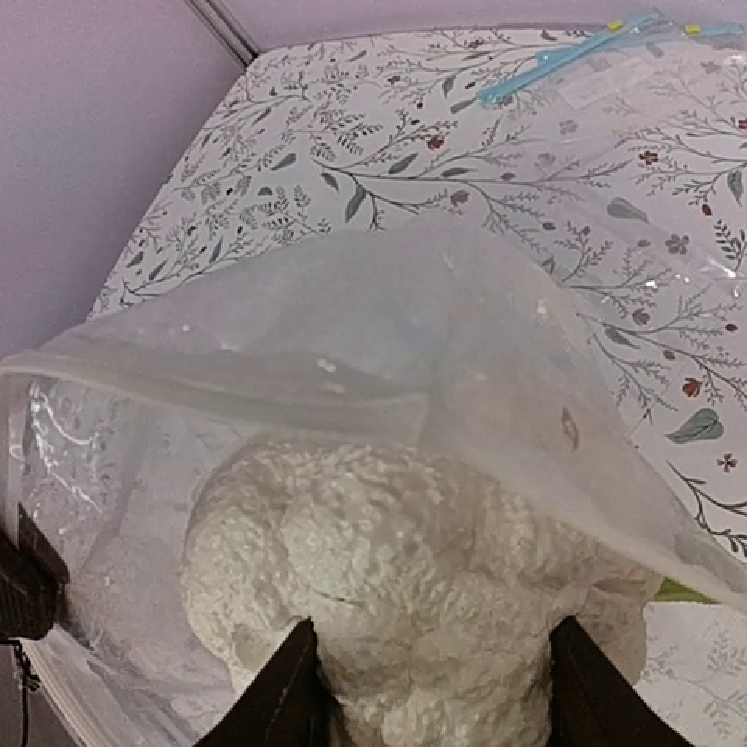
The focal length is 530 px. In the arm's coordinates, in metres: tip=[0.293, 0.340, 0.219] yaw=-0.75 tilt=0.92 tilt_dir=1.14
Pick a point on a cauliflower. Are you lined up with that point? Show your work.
Cauliflower: at (396, 576)
Spot straight below the gripper: (435, 642)
Offset right in the image ≈ 0.003 m
Offset up in the image ≈ 0.013 m
Image right, in the arm's axes = (cos(yaw), sin(yaw)) = (cos(-0.75), sin(-0.75)) = (0.732, -0.682)
Image up, in the arm's axes = (-sin(yaw), cos(yaw)) = (0.682, 0.732)
Move = offset right × image right + offset up × image up = 0.003 × (0.732, -0.682) + 0.013 × (0.682, 0.732) = (0.011, 0.007) m
Target = tip + move = (0.293, 0.340) + (0.011, 0.007) = (0.304, 0.347) m
Length of the move = √(0.011² + 0.007²) = 0.013 m
Lined up (within 0.02 m)? 0.013 < 0.02, so yes
